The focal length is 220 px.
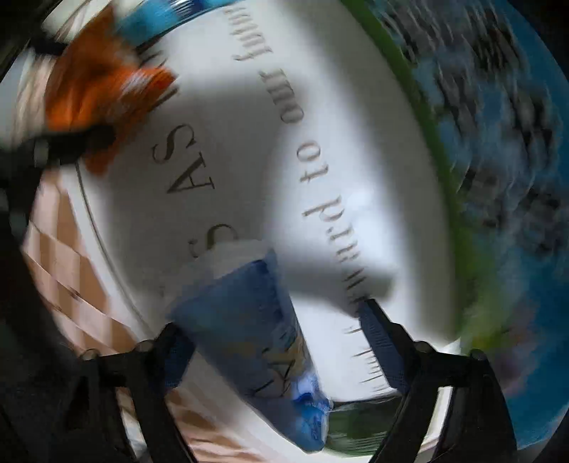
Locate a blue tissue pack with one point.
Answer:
(245, 321)

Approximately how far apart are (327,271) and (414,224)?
0.151 feet

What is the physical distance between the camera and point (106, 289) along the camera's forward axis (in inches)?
4.33

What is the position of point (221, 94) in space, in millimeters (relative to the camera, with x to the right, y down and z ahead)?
(-26, -62, 75)

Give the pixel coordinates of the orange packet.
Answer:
[96,92]

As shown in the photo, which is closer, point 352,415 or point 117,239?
point 117,239

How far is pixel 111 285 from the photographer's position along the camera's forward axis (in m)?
0.108

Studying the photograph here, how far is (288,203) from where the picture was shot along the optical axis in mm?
88

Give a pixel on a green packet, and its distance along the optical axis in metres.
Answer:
(359,420), 0.135 metres

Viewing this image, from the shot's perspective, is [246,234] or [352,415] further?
[352,415]

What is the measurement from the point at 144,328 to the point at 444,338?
0.659 ft

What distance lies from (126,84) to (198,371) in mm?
184

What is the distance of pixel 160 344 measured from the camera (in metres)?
0.069

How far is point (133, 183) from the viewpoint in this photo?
0.088 metres

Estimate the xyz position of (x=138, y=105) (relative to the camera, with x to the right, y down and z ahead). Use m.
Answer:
(-0.073, -0.068, 0.076)

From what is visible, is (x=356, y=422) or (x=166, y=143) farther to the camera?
(x=356, y=422)

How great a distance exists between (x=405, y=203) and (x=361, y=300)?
0.165ft

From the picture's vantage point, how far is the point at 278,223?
91 mm

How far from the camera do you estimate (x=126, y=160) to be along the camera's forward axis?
85 millimetres

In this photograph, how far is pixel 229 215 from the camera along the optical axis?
0.091 m
